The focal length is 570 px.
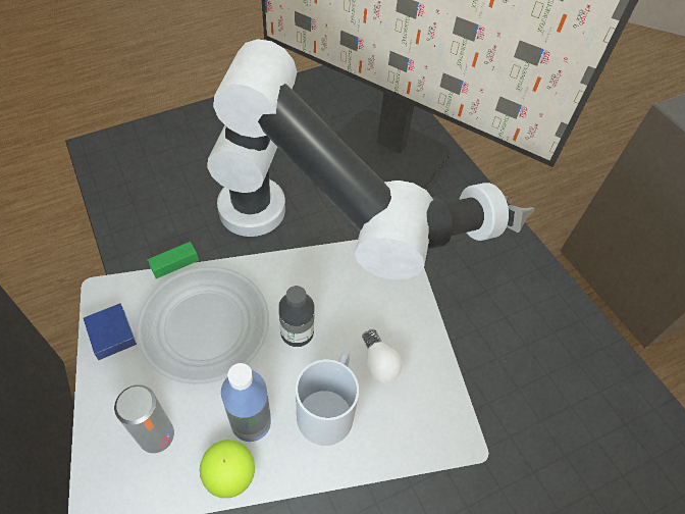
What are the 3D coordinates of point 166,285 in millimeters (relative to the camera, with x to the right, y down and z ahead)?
(-299, 48, 953)

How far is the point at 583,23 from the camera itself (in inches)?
30.84

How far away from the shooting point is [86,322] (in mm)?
894

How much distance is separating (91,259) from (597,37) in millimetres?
1771

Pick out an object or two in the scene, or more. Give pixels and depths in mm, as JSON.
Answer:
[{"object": "bottle", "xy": [246, 403], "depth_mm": 721}, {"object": "can", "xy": [144, 418], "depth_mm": 706}, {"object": "mug", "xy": [326, 400], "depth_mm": 867}, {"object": "bulb", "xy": [381, 358], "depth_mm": 860}]

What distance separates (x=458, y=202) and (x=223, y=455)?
1.578 ft

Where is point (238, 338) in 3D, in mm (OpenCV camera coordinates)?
(-170, 132, 917)

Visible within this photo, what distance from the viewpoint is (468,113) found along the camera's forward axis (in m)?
0.989

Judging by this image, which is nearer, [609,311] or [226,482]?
[226,482]

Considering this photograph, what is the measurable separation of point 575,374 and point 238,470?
0.540 metres

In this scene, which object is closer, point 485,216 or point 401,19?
point 485,216

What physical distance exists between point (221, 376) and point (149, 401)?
0.529 feet

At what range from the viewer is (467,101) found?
97.2 cm

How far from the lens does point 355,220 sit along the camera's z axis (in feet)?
2.622

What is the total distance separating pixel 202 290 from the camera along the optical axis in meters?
0.962

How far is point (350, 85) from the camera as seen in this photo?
4.249 feet

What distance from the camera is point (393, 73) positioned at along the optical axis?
3.339 feet

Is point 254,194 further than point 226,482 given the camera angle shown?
Yes
